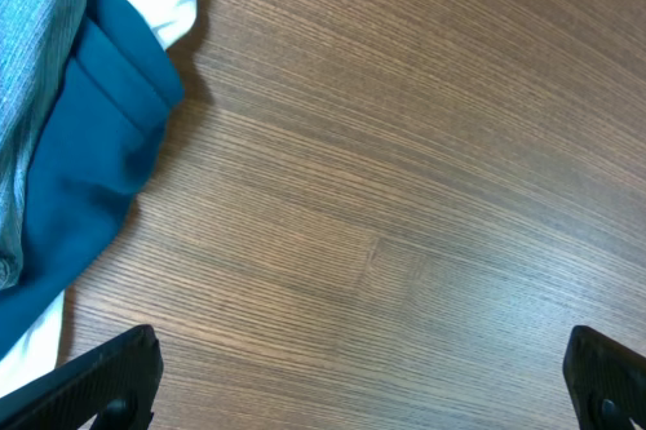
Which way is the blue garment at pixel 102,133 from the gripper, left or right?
Left, no doubt.

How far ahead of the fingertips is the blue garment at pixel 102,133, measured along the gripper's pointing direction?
Looks like 0.112 meters.

